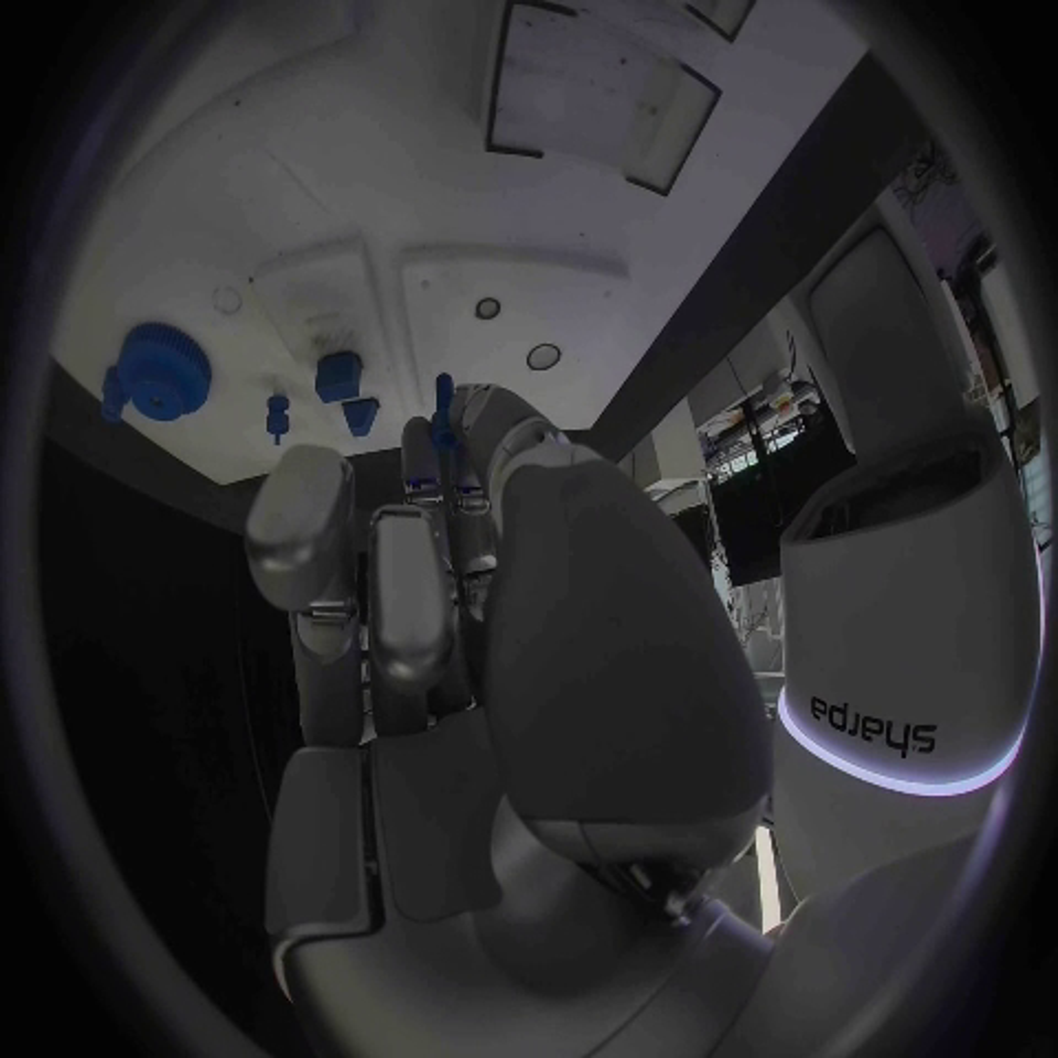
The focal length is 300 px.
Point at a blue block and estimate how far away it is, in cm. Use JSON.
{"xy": [340, 373], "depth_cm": 13.0}
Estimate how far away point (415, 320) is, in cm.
13.0
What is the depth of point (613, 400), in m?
0.254
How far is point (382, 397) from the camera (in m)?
0.177
